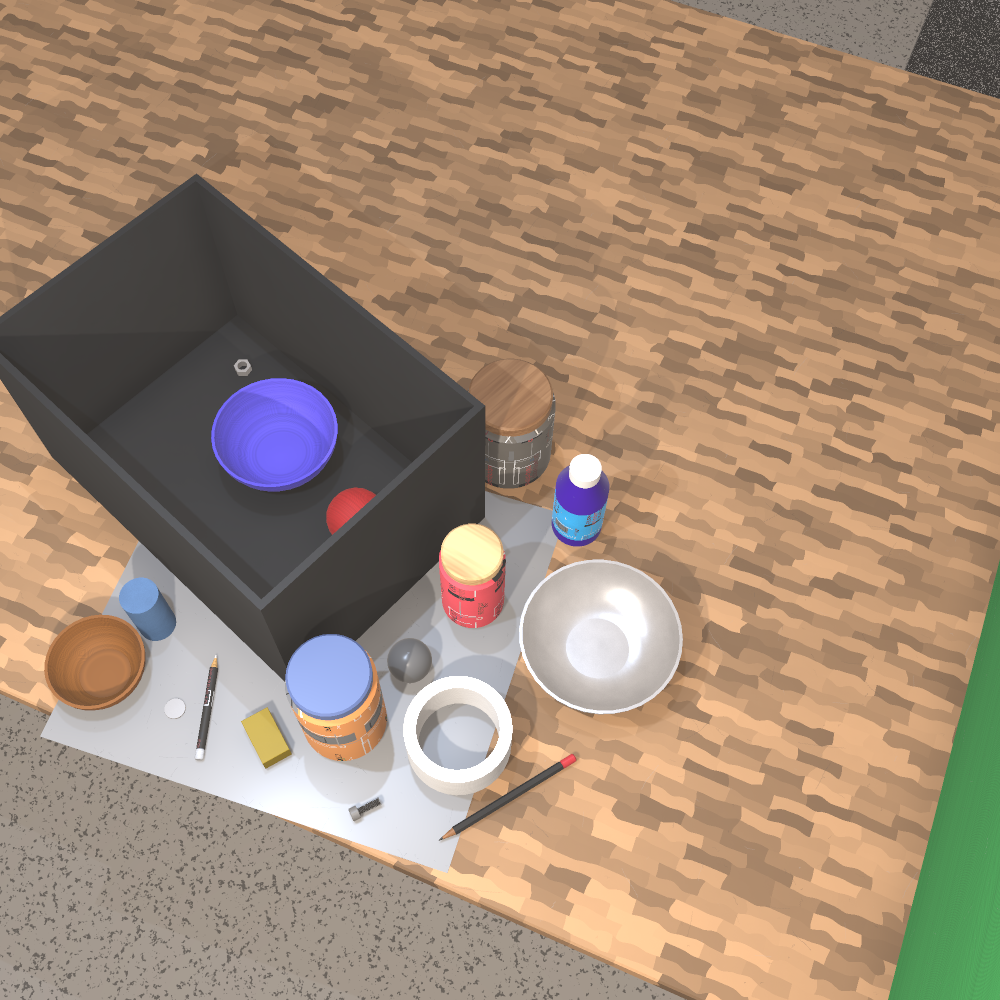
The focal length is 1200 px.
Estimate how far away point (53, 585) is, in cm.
119.1
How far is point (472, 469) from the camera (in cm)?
111.1
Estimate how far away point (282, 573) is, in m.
1.20
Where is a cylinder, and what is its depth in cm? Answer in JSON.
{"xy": [147, 609], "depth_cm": 110.2}
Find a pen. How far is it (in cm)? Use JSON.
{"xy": [206, 711], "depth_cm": 112.6}
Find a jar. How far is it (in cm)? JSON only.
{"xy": [515, 421], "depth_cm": 114.3}
